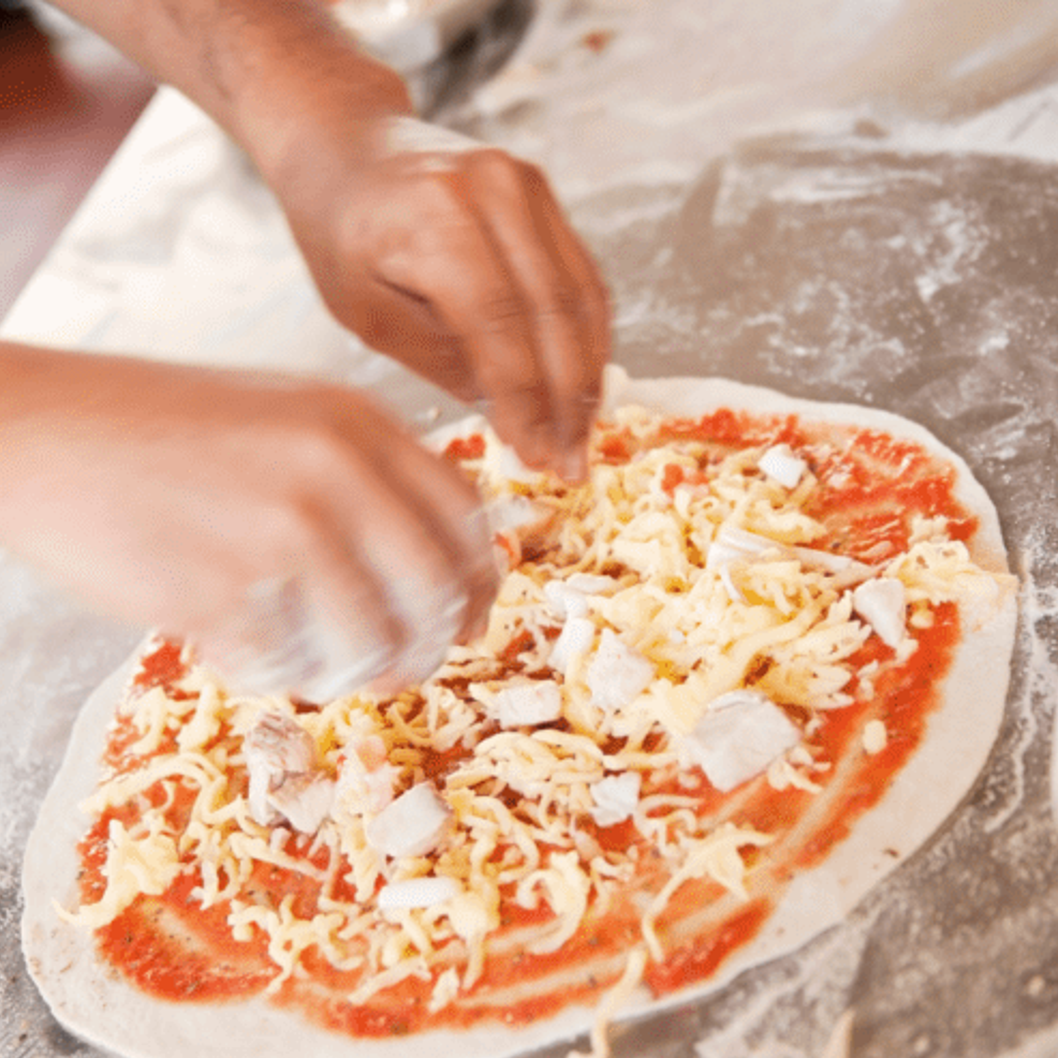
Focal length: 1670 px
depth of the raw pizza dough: 18.0 inches.
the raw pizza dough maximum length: 11.5 inches.
